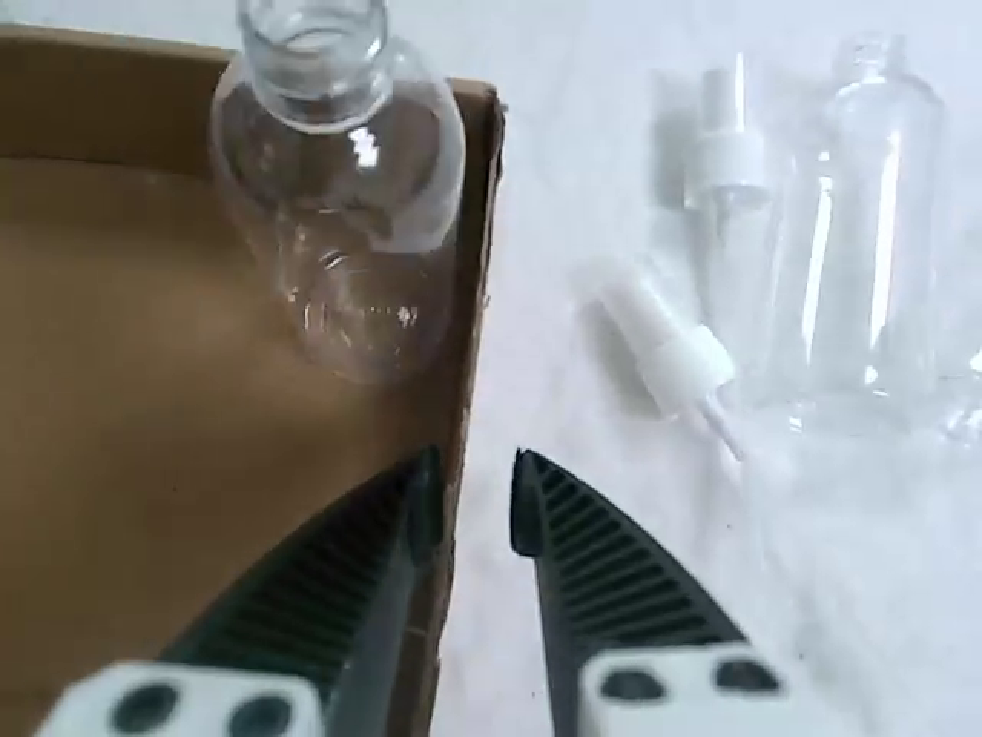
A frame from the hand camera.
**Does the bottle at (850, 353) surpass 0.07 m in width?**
No.

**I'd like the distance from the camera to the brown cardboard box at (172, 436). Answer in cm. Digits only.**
18.9

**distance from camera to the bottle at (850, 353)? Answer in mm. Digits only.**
199

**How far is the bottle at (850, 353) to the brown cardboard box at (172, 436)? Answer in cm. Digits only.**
19.1

